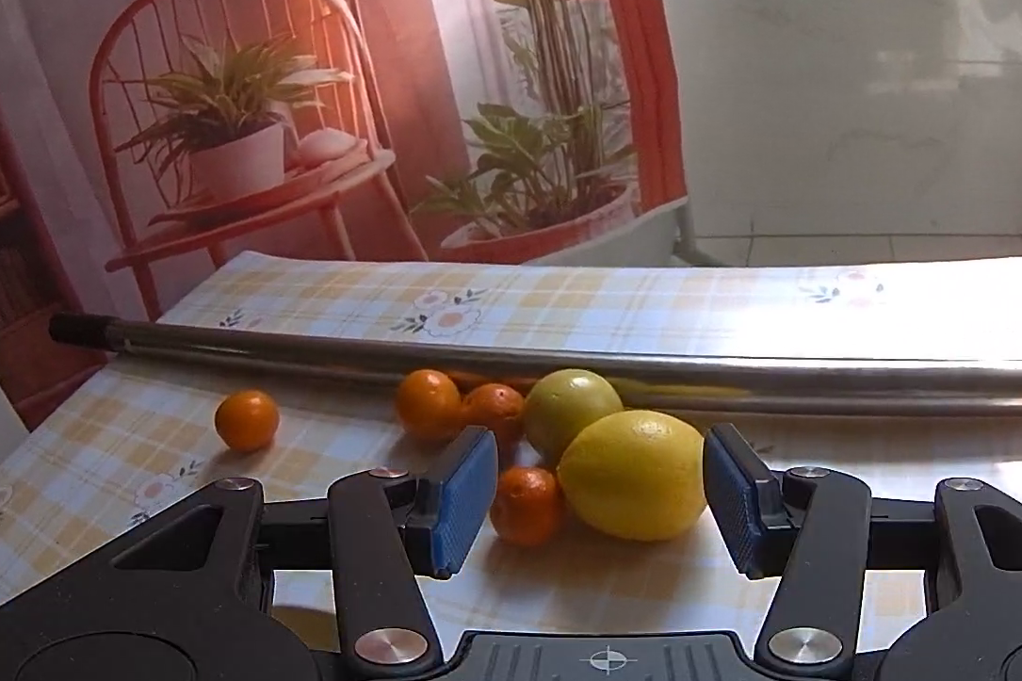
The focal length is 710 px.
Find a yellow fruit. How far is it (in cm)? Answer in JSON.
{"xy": [629, 473], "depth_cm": 26.7}
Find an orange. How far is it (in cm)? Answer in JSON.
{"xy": [529, 503], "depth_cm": 28.4}
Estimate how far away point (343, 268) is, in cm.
59.5
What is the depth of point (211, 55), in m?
0.82
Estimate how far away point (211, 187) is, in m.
0.89
